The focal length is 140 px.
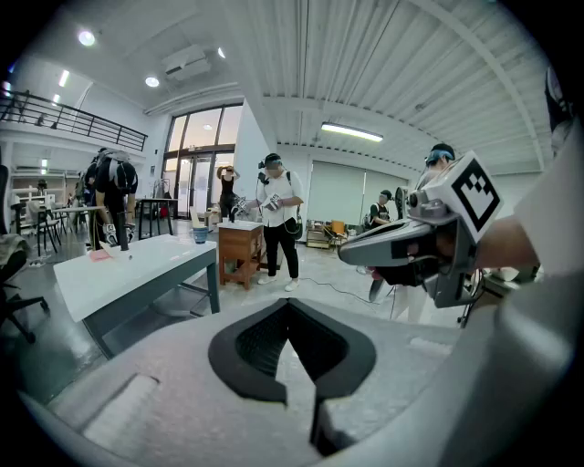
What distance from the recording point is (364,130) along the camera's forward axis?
76.52 inches

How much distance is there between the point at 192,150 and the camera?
12.855 feet

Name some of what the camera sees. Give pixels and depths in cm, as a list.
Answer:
- small cup [200,235]: 67.6 cm

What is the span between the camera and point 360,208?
157.15 inches

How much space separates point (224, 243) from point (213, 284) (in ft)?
2.646

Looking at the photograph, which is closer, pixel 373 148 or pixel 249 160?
pixel 373 148

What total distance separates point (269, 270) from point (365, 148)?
12.602 ft

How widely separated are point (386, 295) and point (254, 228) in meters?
2.051

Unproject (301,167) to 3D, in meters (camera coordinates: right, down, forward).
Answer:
(0.340, -1.841, 3.754)

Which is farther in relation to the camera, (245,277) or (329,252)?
(329,252)

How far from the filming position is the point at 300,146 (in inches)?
143.70

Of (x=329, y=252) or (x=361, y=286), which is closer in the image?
(x=361, y=286)

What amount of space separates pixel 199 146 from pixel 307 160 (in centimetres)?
384.8

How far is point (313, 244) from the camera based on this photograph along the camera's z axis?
3996 mm

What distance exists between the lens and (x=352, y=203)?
3986mm

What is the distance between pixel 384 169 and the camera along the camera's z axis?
3.680m

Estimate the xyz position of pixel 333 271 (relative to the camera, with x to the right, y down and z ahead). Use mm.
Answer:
(796, 734, 2394)

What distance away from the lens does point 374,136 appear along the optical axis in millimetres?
1972
